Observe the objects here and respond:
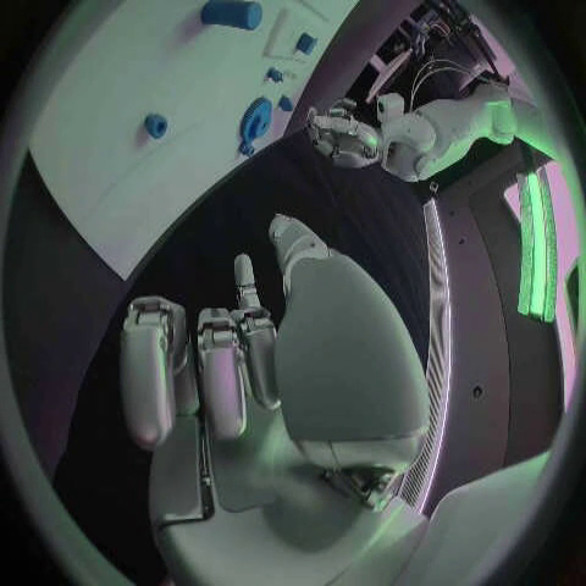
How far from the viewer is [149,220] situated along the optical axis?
5.84 inches

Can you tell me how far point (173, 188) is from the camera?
0.159 m

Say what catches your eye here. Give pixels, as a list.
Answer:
- board (121, 183)

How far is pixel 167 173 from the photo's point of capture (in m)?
0.134

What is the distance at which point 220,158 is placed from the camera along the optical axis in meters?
0.203

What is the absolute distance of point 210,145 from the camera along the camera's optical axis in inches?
6.55

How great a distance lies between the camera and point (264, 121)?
0.644ft

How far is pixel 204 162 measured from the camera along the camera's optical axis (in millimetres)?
180

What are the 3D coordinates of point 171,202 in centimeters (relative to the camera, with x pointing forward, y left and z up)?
(17.0, 15.0, 9.4)

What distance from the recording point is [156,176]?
4.76 inches

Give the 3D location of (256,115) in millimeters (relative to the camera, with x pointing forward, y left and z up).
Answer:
(177, 43, 198)

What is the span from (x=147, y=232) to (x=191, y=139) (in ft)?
0.338
